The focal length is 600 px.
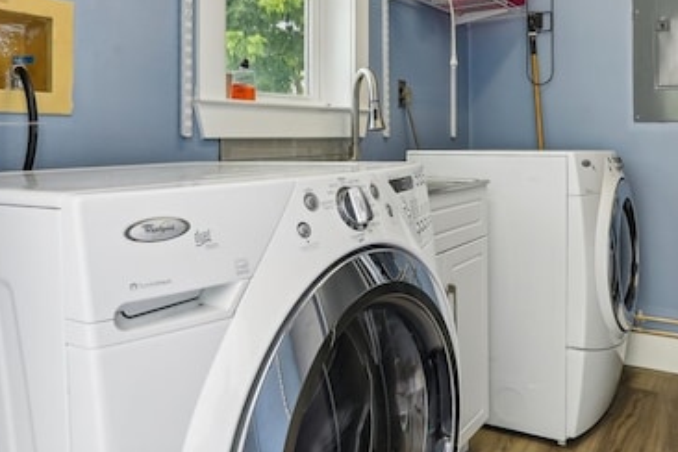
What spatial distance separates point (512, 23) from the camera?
292 cm

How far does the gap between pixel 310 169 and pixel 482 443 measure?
143 centimetres

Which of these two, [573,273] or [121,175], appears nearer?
[121,175]

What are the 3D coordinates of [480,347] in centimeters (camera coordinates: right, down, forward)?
(48, 40, 202)

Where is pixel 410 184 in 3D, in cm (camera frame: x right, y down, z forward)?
(14, -8, 115)

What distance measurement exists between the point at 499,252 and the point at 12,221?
66.4 inches

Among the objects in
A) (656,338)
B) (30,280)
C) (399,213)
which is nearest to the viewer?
(30,280)

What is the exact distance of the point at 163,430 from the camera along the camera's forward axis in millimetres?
722

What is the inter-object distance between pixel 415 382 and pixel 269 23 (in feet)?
5.00

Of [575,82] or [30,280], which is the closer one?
[30,280]

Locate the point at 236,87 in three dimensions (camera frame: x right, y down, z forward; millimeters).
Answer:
(-316, -439, 1925)

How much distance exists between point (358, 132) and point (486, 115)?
46.1 inches

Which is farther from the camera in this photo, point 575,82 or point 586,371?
point 575,82

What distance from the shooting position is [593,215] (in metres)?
2.06

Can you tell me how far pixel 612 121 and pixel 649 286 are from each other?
0.78 m

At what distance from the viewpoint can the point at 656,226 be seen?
2614mm

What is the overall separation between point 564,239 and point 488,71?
1.34 meters

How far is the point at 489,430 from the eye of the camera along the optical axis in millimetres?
2220

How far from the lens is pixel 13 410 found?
0.74 meters

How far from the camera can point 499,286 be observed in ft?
7.03

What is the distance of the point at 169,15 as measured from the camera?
166 cm

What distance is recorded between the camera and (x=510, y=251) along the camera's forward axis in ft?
6.89

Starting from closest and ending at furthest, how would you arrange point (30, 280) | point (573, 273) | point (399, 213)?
point (30, 280), point (399, 213), point (573, 273)
